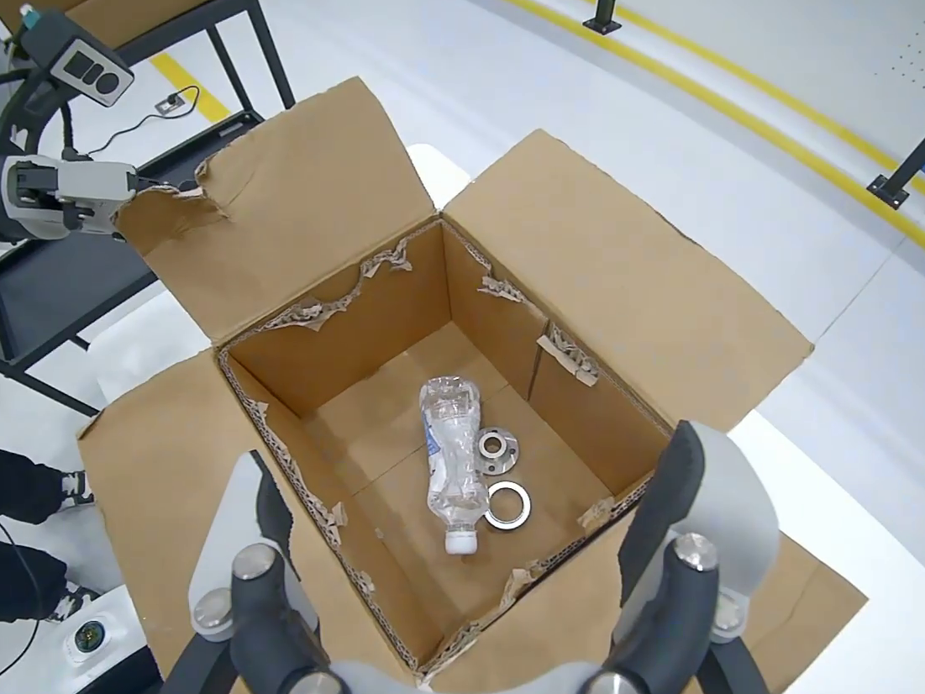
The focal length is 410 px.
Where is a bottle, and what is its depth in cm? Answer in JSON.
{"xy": [455, 487], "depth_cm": 38.8}
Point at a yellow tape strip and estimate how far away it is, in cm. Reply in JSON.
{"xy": [627, 53], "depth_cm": 182.8}
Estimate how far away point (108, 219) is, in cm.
28.0
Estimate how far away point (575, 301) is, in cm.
31.8
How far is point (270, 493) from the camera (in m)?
0.10
